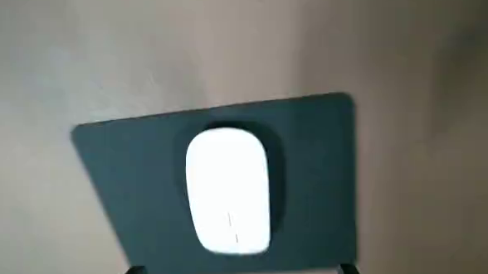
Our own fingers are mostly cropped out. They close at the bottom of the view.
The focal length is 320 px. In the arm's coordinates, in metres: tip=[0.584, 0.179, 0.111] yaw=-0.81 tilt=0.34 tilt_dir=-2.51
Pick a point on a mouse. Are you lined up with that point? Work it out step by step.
Mouse: at (229, 188)
Going straight down, the gripper lands at: (257, 177)
Offset right in the picture: about -0.020 m
Offset up in the picture: about -0.010 m
Picture right, in the arm's axes = (cos(yaw), sin(yaw)) = (cos(-0.81), sin(-0.81)) = (0.689, -0.724)
Picture up, in the arm's axes = (-sin(yaw), cos(yaw)) = (0.724, 0.689)
Move = offset right * picture right + offset up * picture up = -0.020 * (0.689, -0.724) + (-0.010) * (0.724, 0.689) = (-0.021, 0.008) m
Target = tip + move = (0.584, 0.179) + (-0.021, 0.008) = (0.563, 0.187) m
Distance to move = sqrt((-0.021)^2 + 0.008^2) = 0.022 m
Lined up (within 0.02 m)? 0.022 >= 0.02, so no
